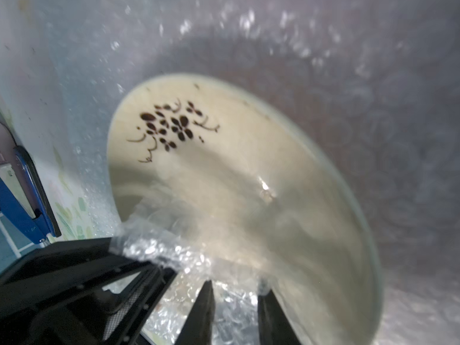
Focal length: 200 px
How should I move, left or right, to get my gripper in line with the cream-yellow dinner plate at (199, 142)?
Left
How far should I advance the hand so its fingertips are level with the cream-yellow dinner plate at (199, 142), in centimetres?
2.7 centimetres
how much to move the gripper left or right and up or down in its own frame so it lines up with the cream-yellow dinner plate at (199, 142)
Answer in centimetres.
Left by 1.4 centimetres; up by 5.7 centimetres
